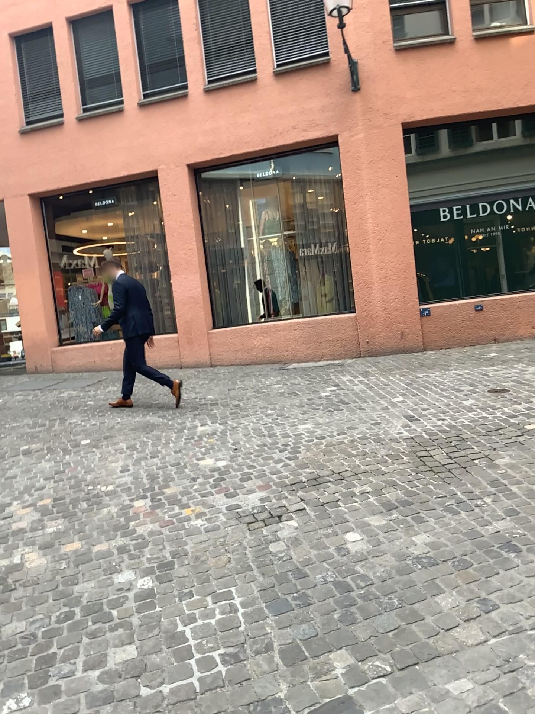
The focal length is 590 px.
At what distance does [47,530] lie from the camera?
358 centimetres

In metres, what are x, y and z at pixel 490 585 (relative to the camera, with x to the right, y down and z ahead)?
(0.95, 1.00, 2.50)

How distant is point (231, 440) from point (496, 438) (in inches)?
82.1

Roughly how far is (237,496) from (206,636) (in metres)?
1.42

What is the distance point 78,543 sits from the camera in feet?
10.9

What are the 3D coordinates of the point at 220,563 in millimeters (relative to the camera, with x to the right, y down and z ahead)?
(-231, 1071, 2949)

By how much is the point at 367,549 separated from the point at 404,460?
1295 mm

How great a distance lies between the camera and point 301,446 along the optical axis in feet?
15.3

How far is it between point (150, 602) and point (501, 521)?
70.7 inches

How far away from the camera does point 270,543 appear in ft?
10.2

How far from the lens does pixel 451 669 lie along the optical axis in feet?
6.76

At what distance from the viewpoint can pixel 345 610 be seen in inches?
96.6

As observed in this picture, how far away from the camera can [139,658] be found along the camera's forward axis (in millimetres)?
2287

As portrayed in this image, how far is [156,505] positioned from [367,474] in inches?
55.1

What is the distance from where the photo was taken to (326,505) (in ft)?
11.5

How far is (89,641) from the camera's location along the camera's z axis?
2.42 metres

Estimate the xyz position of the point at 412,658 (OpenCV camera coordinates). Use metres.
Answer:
(0.53, 1.12, 2.14)
